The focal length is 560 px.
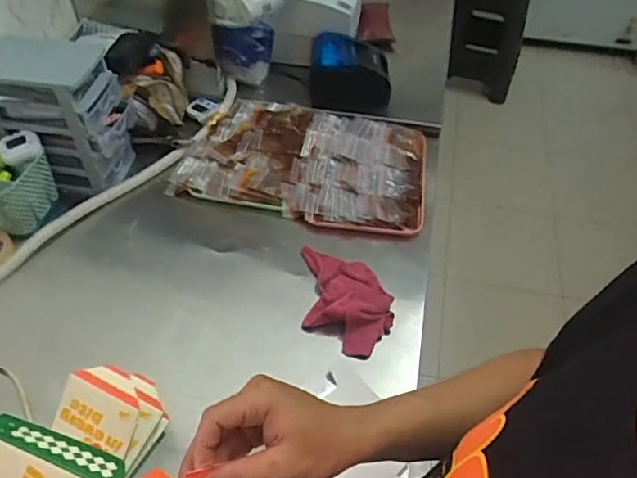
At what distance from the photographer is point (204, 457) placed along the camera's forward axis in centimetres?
37.4

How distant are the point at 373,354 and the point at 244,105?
635 millimetres

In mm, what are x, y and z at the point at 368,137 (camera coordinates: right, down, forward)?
(101, -208, 1138)

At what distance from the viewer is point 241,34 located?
1160mm

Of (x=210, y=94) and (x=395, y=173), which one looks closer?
(x=395, y=173)

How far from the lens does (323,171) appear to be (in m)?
1.066

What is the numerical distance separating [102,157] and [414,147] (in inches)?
23.19

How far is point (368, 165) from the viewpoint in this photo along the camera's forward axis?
1.061 metres

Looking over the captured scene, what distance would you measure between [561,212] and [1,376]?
179.4 centimetres

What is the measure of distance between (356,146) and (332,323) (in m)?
0.390

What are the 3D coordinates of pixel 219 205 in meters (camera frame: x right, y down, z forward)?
(-0.184, -0.062, 1.036)

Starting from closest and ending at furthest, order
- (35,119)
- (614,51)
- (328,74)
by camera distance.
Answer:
1. (35,119)
2. (328,74)
3. (614,51)

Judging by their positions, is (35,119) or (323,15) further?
(323,15)

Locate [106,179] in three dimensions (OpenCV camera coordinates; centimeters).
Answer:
(-41.3, -11.5, 108.1)

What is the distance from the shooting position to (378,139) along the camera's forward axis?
112.4 cm

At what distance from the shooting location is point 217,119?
46.55 inches

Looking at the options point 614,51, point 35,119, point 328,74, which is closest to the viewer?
point 35,119

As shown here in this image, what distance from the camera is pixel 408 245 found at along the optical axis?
98.1 cm

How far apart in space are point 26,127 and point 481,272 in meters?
1.432

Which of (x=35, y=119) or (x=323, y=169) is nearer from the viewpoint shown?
(x=35, y=119)

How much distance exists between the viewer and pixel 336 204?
101.7 centimetres

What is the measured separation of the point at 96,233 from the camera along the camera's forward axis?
1044mm

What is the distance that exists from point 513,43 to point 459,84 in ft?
1.518
